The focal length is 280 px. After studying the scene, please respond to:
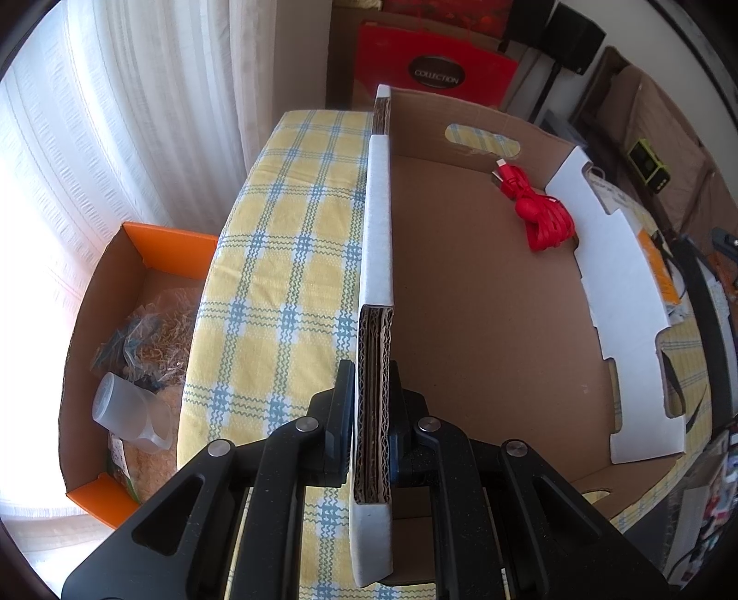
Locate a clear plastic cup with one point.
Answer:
[129,411]

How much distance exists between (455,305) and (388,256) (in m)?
0.079

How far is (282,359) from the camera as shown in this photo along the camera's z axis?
0.442ft

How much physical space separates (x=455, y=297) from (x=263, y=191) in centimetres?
14.6

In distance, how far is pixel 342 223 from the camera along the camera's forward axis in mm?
173

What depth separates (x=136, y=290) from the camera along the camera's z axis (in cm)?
25.8

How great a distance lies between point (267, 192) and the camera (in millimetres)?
182

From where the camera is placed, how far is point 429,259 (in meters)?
0.166

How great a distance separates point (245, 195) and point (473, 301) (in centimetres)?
16.7

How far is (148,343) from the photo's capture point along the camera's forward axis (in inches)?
9.06

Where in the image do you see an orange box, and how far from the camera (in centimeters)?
(139, 333), 22.6 centimeters

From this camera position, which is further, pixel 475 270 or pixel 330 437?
pixel 475 270

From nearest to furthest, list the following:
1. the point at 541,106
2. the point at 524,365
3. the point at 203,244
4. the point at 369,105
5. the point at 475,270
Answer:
the point at 524,365 < the point at 475,270 < the point at 203,244 < the point at 369,105 < the point at 541,106

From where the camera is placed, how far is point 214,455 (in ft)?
0.201

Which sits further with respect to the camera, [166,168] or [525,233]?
[166,168]

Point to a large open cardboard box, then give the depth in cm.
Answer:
[485,323], 15.1 cm

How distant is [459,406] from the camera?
129mm

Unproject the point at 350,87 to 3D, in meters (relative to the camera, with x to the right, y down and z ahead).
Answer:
(-0.034, -0.438, 0.471)

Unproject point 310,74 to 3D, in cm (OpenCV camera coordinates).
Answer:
(-8.7, -34.4, 33.1)

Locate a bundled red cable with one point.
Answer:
[542,217]

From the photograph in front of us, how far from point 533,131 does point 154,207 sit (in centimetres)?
41.3
